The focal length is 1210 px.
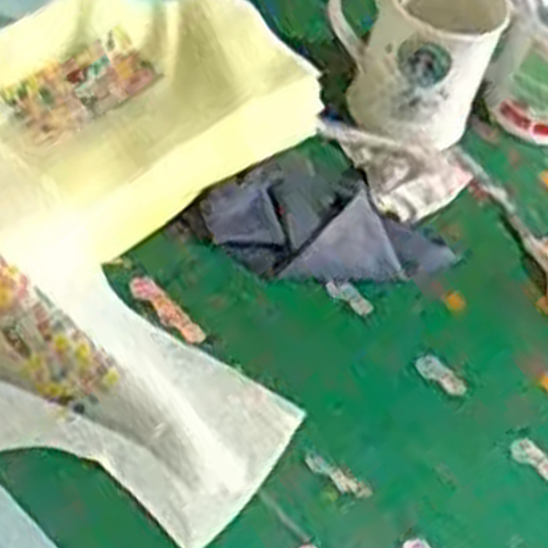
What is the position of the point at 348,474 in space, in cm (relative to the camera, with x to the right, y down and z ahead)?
(4.2, 11.4, 70.3)

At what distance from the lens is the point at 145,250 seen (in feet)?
2.51

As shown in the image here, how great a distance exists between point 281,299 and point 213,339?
0.05 m

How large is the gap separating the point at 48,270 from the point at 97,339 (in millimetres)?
53

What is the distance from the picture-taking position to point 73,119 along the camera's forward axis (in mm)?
751

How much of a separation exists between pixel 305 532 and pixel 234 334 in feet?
0.45

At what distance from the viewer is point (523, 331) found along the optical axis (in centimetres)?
78.9

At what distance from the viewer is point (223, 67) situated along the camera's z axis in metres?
0.79

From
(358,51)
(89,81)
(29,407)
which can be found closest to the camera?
(29,407)

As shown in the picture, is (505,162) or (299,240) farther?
(505,162)

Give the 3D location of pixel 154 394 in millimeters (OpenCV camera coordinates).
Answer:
(-68, 69, 692)

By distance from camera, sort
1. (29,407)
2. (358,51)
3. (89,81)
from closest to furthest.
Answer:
(29,407), (89,81), (358,51)

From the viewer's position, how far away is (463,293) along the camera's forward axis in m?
0.80

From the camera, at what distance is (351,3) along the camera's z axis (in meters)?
0.84

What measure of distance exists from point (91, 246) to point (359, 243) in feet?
0.57

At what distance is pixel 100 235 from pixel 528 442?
0.934ft

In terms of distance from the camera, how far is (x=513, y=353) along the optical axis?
0.78 metres

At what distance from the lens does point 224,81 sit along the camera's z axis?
2.579 ft

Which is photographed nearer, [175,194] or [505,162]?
[175,194]

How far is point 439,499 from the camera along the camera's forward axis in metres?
0.71

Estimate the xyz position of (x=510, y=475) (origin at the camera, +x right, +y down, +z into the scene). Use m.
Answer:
(0.137, 0.117, 0.726)

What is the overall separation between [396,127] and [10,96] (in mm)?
271

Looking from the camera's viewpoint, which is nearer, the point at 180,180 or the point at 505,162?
the point at 180,180
